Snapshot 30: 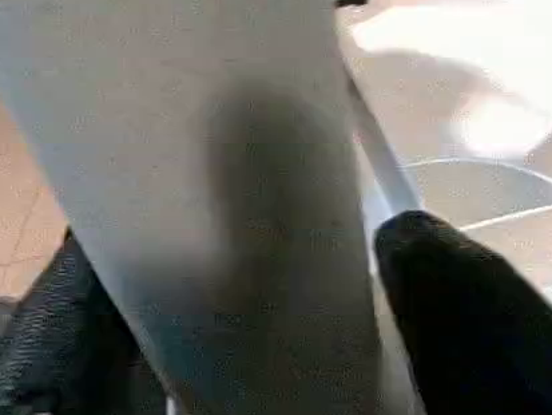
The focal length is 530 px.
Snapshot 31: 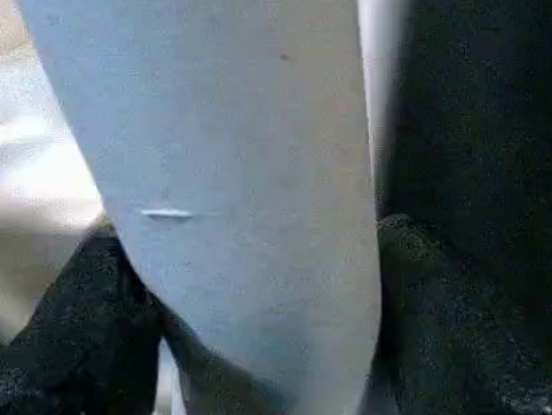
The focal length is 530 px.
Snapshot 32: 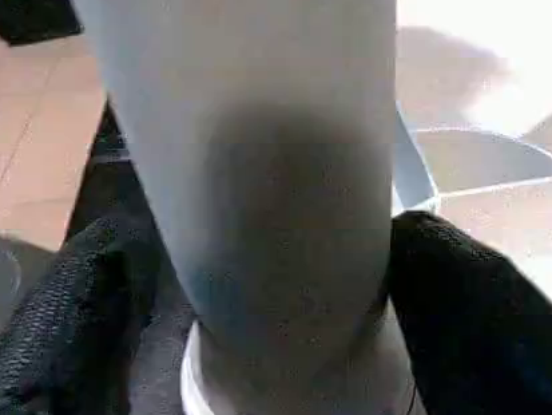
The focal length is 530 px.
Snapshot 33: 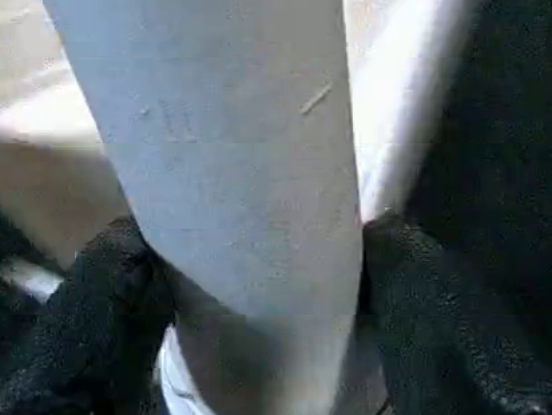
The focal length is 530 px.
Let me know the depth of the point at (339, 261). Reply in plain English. It's roughly 9 centimeters from the lens.
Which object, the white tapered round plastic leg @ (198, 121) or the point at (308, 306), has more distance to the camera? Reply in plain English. The farther one is the point at (308, 306).
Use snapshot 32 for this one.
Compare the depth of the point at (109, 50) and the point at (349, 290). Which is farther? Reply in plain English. The point at (349, 290) is deeper.
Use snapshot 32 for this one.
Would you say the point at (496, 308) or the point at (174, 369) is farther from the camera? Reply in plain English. the point at (174, 369)
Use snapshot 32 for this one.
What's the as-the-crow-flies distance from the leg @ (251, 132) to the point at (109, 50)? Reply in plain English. 2 centimeters or so.
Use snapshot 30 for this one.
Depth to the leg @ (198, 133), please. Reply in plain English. About 6 centimeters from the camera.
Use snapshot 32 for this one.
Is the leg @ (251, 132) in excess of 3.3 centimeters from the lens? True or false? True
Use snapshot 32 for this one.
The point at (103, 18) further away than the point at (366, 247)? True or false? False
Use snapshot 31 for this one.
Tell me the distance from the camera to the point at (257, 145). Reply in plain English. Depth: 6 centimeters.
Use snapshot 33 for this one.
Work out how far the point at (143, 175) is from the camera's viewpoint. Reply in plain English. It's roughly 7 centimeters from the lens.
